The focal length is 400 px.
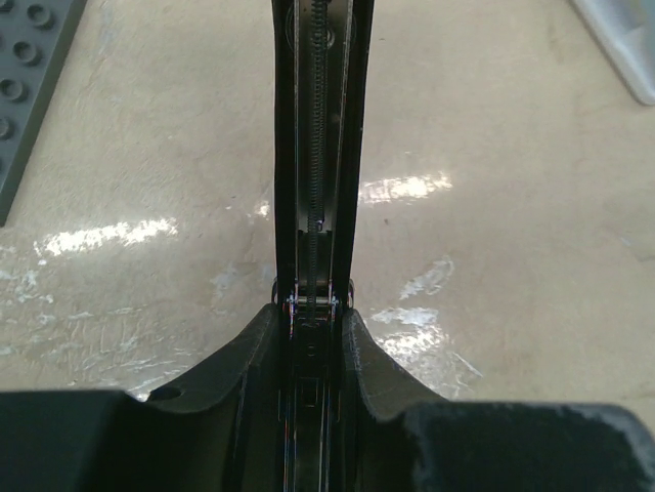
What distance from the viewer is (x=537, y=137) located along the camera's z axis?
8.28 inches

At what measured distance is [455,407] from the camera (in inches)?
1.31

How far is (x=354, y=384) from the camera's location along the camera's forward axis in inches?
3.09

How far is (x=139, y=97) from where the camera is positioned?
0.177 meters

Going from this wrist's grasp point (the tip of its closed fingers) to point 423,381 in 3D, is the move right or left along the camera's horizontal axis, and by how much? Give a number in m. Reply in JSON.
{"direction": "right", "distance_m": 0.054}

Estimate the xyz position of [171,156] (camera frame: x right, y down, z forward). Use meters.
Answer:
(-0.074, -0.042, 0.180)

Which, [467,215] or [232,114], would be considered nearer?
[232,114]

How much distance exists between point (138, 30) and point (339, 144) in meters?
0.137

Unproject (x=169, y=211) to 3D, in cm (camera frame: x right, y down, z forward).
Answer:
(-7.5, -1.7, 18.1)

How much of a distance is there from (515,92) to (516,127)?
0.018 m

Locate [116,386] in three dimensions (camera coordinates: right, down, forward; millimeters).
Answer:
(-99, 62, 179)

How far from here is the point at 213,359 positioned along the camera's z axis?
91 mm

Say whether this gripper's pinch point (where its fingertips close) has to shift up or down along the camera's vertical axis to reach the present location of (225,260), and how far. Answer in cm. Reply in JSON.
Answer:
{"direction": "up", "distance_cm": 1.9}

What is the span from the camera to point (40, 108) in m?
0.167

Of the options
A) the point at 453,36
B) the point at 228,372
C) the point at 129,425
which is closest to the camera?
the point at 129,425

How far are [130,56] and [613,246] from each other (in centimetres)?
26.4

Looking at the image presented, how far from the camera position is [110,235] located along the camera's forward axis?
0.580 ft

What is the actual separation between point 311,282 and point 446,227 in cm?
10.2

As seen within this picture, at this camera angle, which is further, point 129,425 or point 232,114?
point 232,114

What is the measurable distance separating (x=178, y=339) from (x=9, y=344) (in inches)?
2.76

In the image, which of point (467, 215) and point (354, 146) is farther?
point (467, 215)

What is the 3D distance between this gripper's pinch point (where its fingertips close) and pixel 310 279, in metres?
0.026

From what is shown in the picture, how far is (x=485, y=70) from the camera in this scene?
0.204 m

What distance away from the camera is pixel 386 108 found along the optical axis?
0.196m

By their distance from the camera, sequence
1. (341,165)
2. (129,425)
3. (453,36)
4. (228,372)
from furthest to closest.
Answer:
(453,36)
(341,165)
(228,372)
(129,425)

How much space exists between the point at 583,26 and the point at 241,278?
225 millimetres

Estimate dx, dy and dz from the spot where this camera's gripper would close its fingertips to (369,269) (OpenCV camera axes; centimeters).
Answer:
(2.6, -1.5, 4.9)
